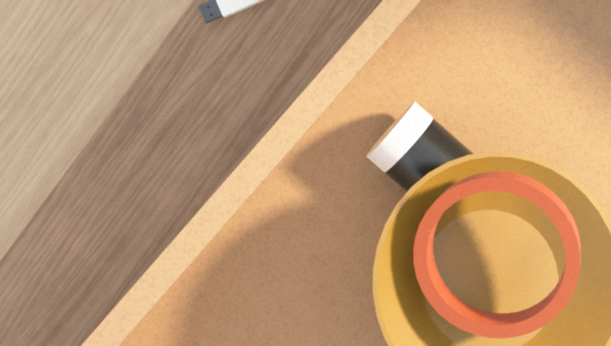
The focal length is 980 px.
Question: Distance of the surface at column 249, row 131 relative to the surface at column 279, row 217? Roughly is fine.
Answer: 59 millimeters

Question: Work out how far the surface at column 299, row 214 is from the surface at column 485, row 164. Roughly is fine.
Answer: 132 millimeters

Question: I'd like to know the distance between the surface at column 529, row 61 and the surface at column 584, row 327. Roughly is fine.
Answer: 174 millimeters

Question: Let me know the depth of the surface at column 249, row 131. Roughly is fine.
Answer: 641 millimeters

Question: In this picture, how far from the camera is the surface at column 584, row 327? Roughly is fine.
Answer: 581 millimeters

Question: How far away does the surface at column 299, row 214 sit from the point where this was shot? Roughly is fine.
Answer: 640 millimeters

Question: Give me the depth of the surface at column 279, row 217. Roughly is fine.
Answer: 640 millimeters

